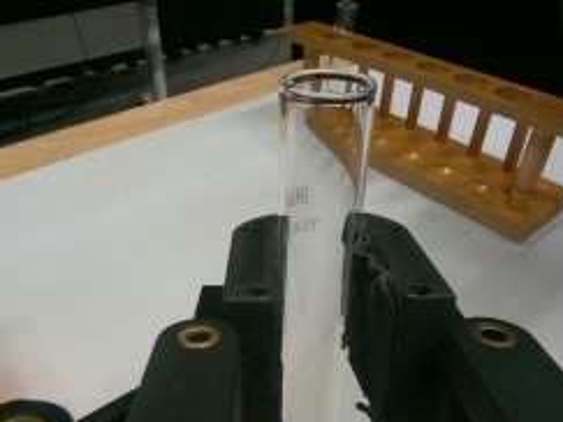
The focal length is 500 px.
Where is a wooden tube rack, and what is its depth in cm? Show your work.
Pixel: (494, 188)
Opposite edges: (406, 183), (444, 64)
Apparent size = √((444 − 406)² + (183 − 64)²) = 125 px
Real size ≈ 8.8 cm
Distance = focal length × real size ÷ apparent size = 500 × 8.8 ÷ 125 = 35.2 cm
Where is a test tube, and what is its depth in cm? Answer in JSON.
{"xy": [325, 96], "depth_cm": 7.3}
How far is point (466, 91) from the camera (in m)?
0.320
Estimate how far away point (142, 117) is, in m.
0.526
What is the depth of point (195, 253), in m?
0.323
